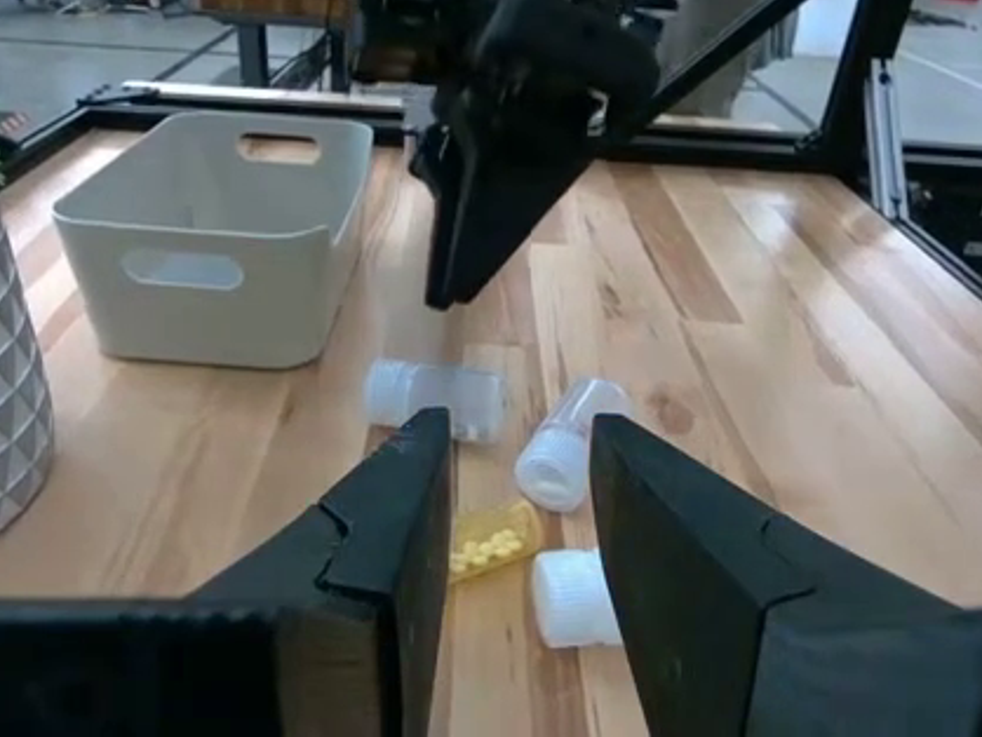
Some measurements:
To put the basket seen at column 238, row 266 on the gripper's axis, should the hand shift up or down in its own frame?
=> Down
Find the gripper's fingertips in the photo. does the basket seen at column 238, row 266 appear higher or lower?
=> Higher
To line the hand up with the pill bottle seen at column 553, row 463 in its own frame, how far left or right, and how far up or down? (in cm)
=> Right 2.8cm, down 11.3cm
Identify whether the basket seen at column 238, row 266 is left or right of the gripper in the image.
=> Left
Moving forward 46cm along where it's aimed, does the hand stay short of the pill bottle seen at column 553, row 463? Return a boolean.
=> False
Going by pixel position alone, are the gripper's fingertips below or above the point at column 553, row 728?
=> Above
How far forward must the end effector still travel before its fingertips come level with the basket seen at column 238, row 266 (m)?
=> 0.261m
